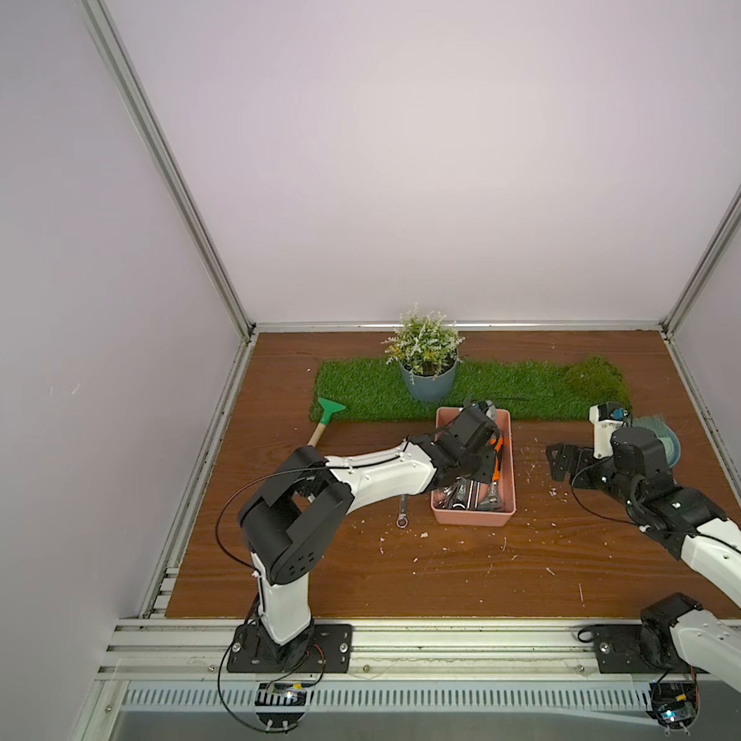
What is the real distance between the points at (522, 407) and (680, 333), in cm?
55.0
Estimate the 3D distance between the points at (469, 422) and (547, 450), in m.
0.18
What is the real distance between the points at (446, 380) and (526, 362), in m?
0.26
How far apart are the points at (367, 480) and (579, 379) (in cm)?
67.2
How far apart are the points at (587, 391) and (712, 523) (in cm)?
51.8
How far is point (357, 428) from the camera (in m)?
1.04
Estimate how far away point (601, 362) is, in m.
1.07
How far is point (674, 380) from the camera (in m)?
1.12
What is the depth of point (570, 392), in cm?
107.4
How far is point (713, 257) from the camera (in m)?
1.05
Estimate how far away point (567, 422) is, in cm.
104.0
